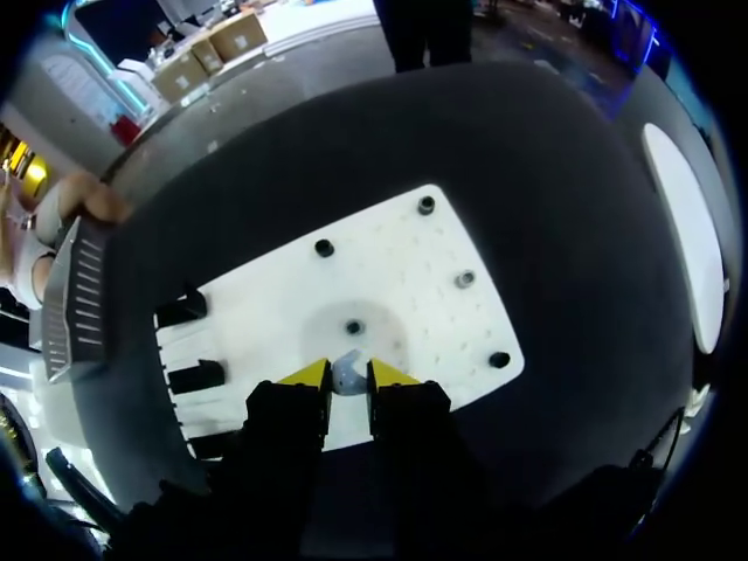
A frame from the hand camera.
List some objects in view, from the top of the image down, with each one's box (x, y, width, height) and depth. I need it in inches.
white plastic board: [157, 186, 368, 264], 6.4 in
small black cylinder: [314, 240, 20, 18], 6.7 in
small black cylinder: [489, 352, 22, 16], 5.2 in

